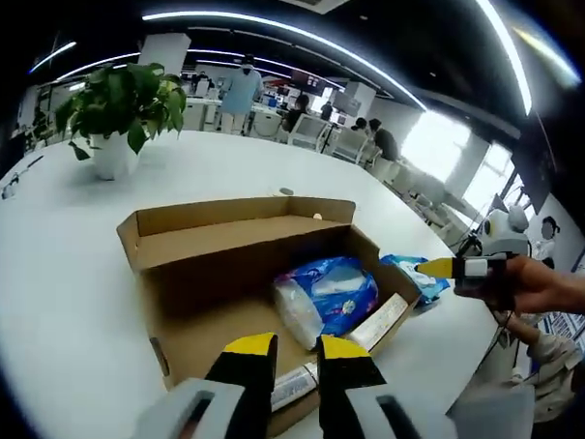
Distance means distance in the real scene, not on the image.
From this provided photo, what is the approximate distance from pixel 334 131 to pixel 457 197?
9.420 ft

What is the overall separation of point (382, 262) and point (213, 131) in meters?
3.188

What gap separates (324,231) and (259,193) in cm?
26.3

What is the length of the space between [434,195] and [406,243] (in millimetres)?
3799

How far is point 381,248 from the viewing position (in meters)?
0.465

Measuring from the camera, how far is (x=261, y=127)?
277.3 cm

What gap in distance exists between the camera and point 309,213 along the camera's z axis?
383 millimetres

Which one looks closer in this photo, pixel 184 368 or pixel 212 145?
pixel 184 368

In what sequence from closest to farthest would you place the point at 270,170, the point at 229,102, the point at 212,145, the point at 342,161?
1. the point at 270,170
2. the point at 212,145
3. the point at 342,161
4. the point at 229,102

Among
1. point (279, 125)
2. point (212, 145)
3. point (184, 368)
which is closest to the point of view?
point (184, 368)

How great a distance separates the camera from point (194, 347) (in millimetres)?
165

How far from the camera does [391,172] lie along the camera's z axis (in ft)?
13.509

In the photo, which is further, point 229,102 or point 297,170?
point 229,102

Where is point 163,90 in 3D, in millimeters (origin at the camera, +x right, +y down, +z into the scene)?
(-292, -306, 328)

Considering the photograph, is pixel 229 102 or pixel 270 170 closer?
pixel 270 170

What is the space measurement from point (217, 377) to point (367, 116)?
6388mm

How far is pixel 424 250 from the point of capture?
552mm

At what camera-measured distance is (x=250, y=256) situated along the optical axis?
0.212 metres

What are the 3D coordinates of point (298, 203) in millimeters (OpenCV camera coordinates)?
(11, -32, 405)

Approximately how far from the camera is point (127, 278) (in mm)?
198

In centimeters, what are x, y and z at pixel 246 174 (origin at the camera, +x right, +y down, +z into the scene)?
(-13.2, -13.0, 56.4)

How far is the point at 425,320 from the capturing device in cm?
29.8

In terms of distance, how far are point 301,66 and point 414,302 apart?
259.94 inches
